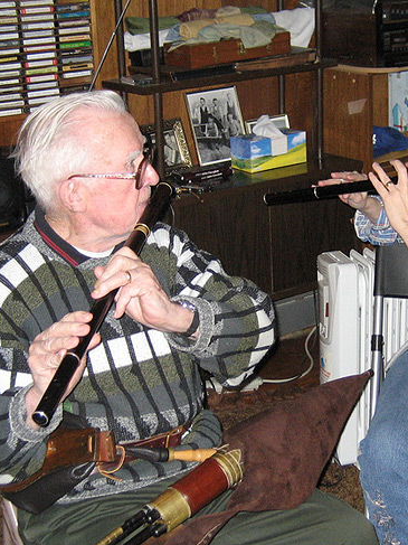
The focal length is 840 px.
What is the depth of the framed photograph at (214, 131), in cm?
287.1
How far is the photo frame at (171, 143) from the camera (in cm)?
281.4
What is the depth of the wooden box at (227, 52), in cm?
254.5
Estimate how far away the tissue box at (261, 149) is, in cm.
282.6
